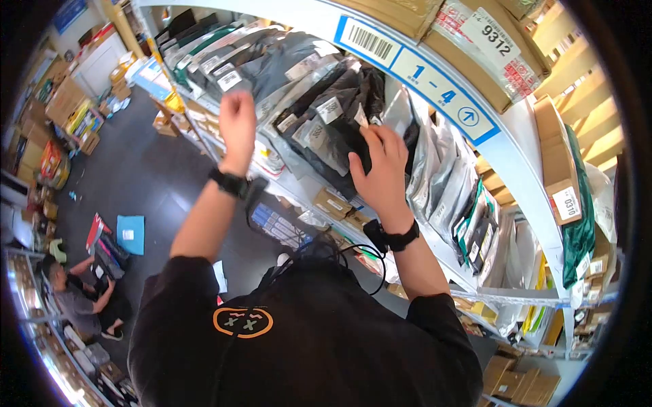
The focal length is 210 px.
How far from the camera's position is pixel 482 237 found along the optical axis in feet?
1.608

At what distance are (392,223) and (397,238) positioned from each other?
1.39 inches

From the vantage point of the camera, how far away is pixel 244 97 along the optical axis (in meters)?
0.319

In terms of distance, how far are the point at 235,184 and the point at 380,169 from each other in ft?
0.790

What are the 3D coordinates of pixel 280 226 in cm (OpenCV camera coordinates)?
(-21.7, 16.9, 140.5)

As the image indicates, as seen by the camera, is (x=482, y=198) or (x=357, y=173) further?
(x=482, y=198)

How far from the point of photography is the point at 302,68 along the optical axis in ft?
1.606

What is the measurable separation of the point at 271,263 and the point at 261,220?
30.1 cm

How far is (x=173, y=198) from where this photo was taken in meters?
1.378

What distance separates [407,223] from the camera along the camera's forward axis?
323 mm

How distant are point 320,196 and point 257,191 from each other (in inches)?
15.19

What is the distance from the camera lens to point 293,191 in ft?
2.890

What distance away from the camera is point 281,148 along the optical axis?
1.607 ft

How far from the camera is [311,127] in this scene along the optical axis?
436 millimetres

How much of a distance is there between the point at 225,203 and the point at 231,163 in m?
0.067

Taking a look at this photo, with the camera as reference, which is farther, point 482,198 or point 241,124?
point 482,198

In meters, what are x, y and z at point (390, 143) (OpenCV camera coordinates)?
(0.124, -0.094, 0.308)

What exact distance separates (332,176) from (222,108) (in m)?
0.296

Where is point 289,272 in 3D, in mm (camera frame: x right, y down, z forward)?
(-56, 170, 478)

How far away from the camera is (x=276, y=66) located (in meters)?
0.481
